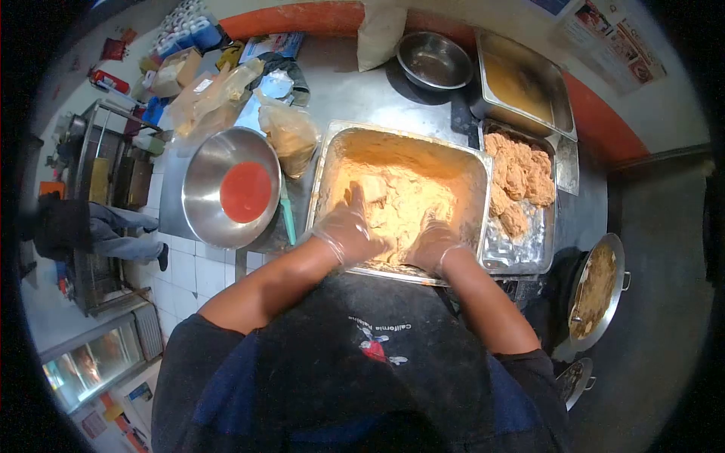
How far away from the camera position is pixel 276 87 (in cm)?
44.9

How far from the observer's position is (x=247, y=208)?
0.501m

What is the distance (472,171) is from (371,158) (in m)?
0.226

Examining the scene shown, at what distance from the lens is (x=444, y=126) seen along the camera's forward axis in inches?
20.98

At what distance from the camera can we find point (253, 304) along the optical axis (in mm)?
263

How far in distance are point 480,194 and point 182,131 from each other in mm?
786

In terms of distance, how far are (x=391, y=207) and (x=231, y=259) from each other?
1.294 metres

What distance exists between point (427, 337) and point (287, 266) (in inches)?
7.81

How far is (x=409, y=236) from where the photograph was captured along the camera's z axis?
1.477ft

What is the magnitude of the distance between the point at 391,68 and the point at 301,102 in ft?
0.854

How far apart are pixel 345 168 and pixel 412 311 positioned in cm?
35.0

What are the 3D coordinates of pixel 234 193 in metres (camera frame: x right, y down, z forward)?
(-0.335, -0.085, 0.501)

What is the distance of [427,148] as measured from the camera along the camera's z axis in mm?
414

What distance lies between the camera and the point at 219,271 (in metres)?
1.324

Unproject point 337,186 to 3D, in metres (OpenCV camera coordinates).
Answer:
(-0.069, -0.090, 0.495)

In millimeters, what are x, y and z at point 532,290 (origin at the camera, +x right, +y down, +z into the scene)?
(621, 241, 701)

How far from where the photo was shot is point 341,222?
0.370m

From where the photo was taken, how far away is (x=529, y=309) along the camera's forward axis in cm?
71.7
